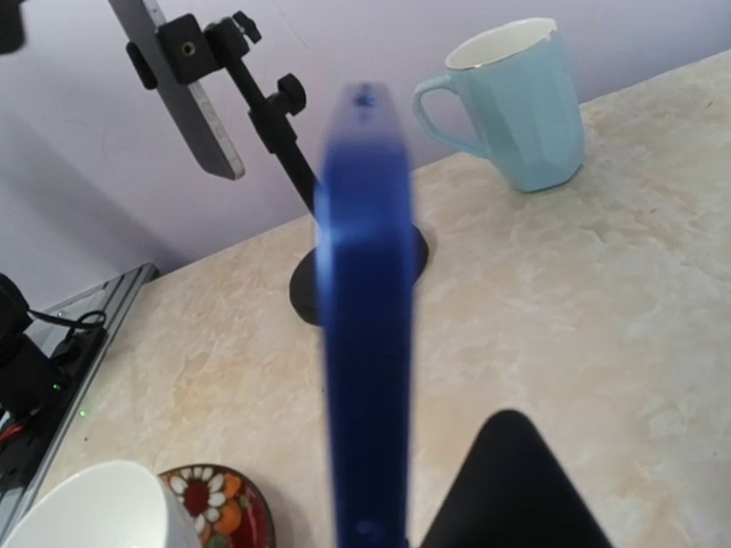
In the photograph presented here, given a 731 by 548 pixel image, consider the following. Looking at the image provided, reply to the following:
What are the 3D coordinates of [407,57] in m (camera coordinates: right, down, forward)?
(0.045, -0.207, 0.535)

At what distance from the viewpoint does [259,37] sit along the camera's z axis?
35.7 cm

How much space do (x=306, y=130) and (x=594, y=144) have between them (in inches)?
11.05

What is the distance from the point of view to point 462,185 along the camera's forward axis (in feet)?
1.602

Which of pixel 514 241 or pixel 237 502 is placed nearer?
pixel 237 502

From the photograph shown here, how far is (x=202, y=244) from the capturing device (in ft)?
2.172

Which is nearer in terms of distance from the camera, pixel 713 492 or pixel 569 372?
pixel 713 492

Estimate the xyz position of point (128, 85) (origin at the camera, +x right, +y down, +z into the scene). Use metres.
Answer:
(-0.235, -0.192, 0.552)

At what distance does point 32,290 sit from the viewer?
0.709 metres

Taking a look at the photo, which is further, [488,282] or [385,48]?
[385,48]

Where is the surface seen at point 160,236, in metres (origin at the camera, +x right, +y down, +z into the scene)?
(-0.232, -0.044, 0.657)

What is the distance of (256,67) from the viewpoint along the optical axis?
0.543 metres

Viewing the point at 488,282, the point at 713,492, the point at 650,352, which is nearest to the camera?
the point at 713,492

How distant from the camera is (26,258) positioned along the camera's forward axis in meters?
0.680

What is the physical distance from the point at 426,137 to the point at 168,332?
315mm

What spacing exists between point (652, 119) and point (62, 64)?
0.559 m

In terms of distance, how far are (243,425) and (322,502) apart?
97 mm

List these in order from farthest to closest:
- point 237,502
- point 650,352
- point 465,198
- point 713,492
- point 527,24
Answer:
point 465,198 → point 527,24 → point 237,502 → point 650,352 → point 713,492

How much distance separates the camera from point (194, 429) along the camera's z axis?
38.6 cm

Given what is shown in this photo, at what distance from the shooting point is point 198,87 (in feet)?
1.045

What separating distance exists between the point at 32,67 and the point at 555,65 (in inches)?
20.00

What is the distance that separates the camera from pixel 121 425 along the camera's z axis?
1.416 ft

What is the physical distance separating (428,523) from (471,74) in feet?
0.903
